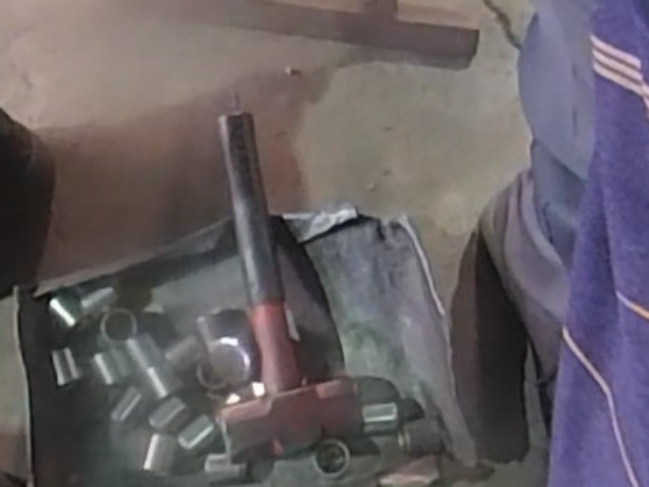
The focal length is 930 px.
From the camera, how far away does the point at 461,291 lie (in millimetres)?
759

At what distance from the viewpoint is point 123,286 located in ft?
2.417

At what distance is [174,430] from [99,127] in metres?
0.262

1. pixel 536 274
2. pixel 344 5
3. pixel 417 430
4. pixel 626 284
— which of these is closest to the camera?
pixel 626 284

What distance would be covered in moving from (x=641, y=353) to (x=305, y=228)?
0.546 metres

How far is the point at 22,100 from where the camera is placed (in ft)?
2.606

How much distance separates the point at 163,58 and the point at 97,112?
7.2 centimetres

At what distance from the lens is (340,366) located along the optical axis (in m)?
0.738

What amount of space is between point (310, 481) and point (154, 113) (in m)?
0.330

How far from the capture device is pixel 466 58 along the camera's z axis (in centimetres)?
80.1

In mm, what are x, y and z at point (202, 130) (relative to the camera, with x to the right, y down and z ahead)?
(-104, -98, 803)

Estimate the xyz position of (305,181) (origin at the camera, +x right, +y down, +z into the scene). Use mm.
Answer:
(-15, -54, 788)

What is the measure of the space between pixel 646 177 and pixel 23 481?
614mm

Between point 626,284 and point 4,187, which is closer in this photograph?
point 626,284

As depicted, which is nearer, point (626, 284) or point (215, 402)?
point (626, 284)

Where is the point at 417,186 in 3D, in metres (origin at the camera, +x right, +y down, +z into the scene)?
(0.079, -0.049, 0.784)

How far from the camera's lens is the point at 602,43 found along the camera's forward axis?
0.609 ft

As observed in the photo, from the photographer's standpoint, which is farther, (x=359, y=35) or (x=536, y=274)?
(x=359, y=35)

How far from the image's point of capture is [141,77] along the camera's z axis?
2.630ft

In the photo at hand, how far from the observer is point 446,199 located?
78.2 cm

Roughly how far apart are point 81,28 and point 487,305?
42.2 cm

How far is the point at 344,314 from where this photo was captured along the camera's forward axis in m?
0.733

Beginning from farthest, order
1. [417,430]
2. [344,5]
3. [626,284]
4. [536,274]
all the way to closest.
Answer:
[344,5]
[417,430]
[536,274]
[626,284]
